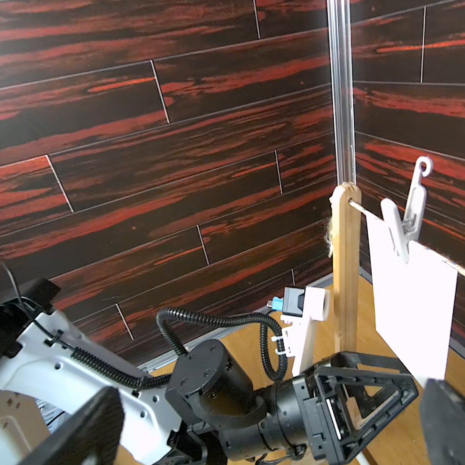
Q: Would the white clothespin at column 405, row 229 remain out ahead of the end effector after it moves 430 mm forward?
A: No.
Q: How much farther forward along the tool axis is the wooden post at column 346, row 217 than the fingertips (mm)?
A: Approximately 258 mm.
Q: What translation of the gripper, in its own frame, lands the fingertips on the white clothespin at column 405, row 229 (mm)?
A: 118 mm to the right; 38 mm down; 177 mm forward.
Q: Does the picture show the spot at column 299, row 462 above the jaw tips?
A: No.
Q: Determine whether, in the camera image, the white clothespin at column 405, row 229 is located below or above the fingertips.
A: Above.
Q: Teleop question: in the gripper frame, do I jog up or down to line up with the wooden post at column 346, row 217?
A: Down.
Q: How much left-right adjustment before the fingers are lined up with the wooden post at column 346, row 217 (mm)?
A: 88 mm to the right.
